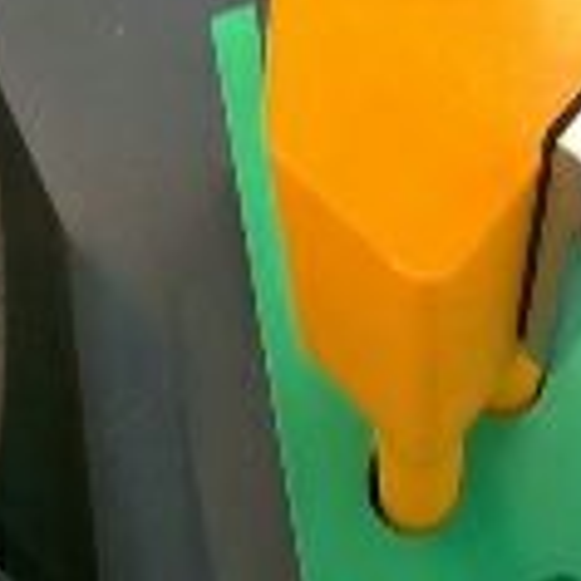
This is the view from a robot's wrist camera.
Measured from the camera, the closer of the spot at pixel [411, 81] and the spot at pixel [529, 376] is the spot at pixel [411, 81].
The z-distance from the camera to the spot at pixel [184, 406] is 25.1 cm.
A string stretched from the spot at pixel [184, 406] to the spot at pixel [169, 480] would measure 2.0 cm.
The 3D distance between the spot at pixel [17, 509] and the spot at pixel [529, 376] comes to 11.9 cm.
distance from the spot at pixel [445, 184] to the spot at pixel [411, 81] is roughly 1.7 cm
